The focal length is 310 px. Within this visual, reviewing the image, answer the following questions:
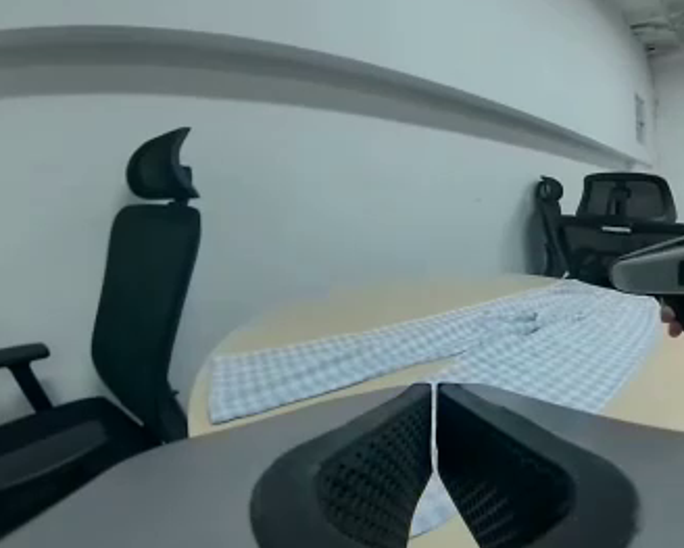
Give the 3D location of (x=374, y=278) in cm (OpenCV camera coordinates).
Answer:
(13.4, 1.9, 134.3)

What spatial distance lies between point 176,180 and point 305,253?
563mm

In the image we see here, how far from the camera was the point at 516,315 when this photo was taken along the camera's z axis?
0.601 meters

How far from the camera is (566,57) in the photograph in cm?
144.0

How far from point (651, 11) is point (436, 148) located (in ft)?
10.787

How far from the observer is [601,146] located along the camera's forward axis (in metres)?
1.874

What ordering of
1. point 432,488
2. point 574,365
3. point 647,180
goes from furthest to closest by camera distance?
point 647,180
point 574,365
point 432,488

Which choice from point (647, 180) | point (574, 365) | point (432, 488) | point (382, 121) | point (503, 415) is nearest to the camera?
point (503, 415)

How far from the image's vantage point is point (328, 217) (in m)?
1.201

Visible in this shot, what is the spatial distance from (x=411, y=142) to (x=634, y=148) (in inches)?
114.17

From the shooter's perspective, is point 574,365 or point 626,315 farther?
point 626,315

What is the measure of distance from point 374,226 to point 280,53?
734 millimetres

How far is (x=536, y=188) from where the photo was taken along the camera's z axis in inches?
67.37

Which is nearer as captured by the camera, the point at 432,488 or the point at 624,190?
the point at 432,488

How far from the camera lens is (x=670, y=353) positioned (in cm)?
35.3

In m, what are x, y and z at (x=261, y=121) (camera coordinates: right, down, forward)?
(-0.293, -0.507, 1.027)

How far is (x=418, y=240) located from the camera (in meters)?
1.398

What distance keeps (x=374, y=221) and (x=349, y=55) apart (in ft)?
2.121

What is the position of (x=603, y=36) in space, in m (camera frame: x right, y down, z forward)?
(2.145, -2.062, 1.627)

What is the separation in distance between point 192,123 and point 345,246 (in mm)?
691

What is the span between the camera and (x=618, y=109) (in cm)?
189.5

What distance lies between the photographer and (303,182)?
1.133 meters

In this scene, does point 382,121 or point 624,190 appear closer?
point 624,190
